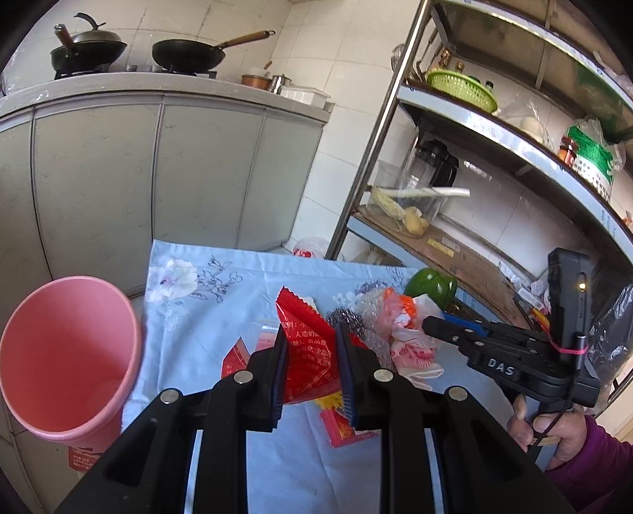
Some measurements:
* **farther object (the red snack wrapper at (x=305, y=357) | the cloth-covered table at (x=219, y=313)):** cloth-covered table
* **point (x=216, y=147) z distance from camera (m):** 0.727
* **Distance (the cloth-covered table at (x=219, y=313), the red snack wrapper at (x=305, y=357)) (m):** 0.201
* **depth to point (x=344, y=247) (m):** 1.198
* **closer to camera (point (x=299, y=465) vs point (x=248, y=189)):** point (x=299, y=465)
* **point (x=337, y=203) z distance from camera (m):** 1.166
